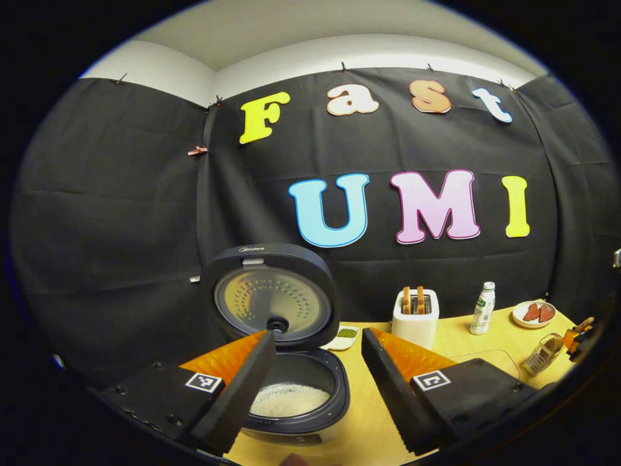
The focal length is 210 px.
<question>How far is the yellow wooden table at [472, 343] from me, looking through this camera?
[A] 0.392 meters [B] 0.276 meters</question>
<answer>[A]</answer>
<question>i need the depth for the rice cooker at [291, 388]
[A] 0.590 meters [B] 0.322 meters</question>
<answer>[B]</answer>
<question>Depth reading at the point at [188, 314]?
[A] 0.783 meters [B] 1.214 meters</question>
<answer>[A]</answer>
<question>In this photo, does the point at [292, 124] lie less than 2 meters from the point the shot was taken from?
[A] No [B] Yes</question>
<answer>[B]</answer>
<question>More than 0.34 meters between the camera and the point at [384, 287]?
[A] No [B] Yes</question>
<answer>[B]</answer>
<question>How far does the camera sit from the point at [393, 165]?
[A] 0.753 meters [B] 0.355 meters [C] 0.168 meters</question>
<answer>[A]</answer>
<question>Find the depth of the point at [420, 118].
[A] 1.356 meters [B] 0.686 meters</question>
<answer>[B]</answer>
